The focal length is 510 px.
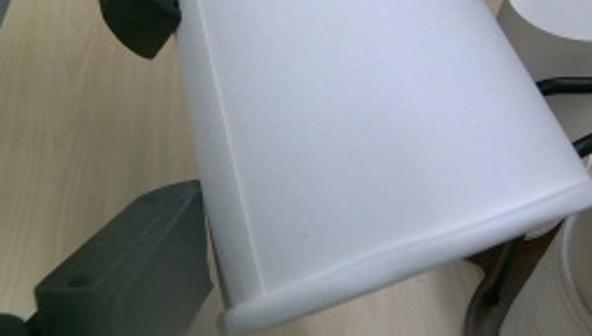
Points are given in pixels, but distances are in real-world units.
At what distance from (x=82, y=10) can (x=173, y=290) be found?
1.471 ft

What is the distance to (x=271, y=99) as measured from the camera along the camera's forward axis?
2.92 inches

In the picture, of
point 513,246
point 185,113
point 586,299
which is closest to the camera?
point 586,299

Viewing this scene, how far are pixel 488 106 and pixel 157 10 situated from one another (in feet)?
0.21

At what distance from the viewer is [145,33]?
0.10 meters

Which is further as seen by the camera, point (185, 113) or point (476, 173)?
point (185, 113)

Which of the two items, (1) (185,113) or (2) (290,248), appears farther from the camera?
(1) (185,113)

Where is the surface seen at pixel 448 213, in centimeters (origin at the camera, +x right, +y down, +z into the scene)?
(2.0, 0.6, 6.3)

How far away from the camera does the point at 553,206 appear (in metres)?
0.06

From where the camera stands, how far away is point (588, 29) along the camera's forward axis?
0.600ft

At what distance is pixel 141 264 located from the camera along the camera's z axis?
7.0cm

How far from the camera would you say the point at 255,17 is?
0.258ft

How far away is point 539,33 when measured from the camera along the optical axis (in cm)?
18.3

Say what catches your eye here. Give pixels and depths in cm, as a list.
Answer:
- cup (357, 106): 6.9 cm

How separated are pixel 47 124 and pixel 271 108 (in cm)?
35.4

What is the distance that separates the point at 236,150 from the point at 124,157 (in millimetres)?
301

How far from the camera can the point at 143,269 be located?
0.232 feet

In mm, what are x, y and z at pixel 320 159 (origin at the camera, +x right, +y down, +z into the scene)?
(4, -1, 69)
